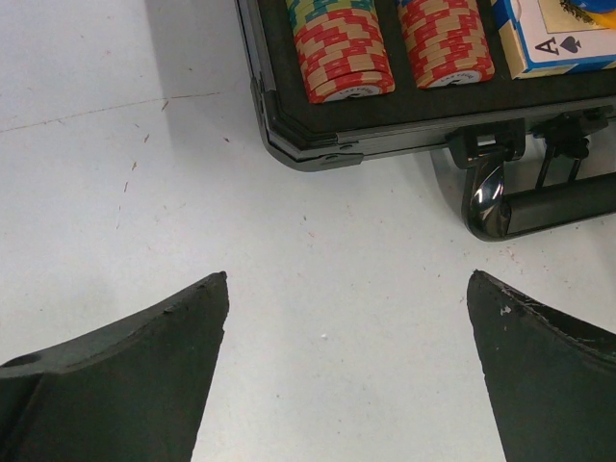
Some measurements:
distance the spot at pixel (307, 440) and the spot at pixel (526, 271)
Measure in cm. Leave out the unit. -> 15.9
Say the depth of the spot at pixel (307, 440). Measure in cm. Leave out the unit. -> 20.9
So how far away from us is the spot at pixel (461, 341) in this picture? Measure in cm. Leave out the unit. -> 22.8
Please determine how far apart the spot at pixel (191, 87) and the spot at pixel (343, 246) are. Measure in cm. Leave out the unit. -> 11.6
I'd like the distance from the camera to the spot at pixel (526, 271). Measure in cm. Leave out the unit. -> 24.0
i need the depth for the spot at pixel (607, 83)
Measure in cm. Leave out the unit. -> 20.3
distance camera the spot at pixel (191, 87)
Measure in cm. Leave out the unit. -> 22.3
